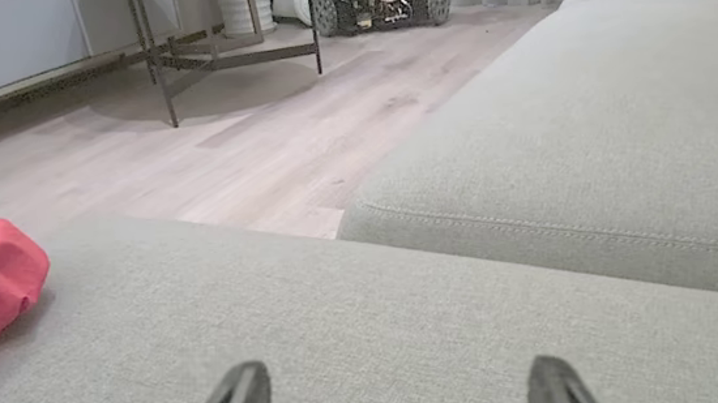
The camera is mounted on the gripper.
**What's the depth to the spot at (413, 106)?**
218.5cm.

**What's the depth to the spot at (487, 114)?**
80.2cm.

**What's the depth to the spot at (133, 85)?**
288.9cm.

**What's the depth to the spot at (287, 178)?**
172.7cm.

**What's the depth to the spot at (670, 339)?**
34.2cm.

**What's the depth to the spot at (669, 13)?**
121.4cm.

